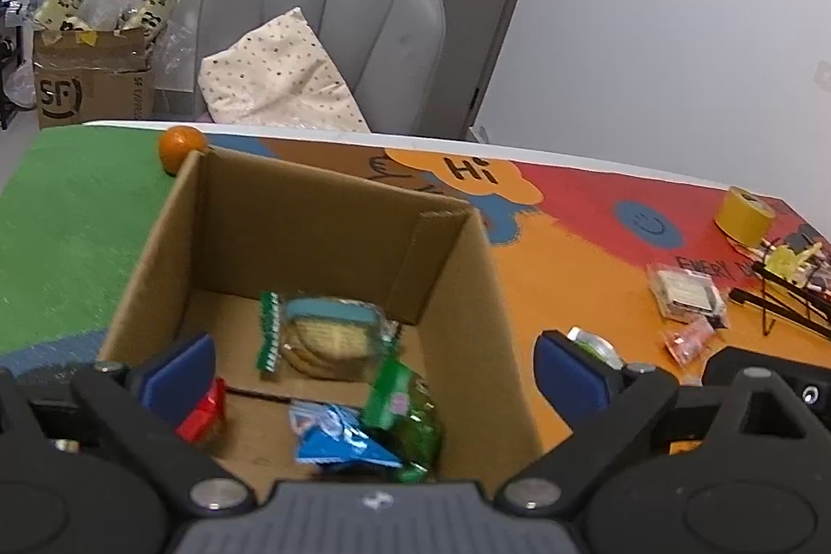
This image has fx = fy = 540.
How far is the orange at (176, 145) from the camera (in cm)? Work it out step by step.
True size ≈ 3.9 cm
Edge pixels: (160, 160), (197, 129)
Apparent size = √((197 − 160)² + (160 − 129)²) = 48 px
Depth = focal length × true size ÷ apparent size = 540 × 3.9 ÷ 48 = 43.9 cm
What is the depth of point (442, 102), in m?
2.222
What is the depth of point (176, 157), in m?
0.416
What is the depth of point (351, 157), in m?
0.520
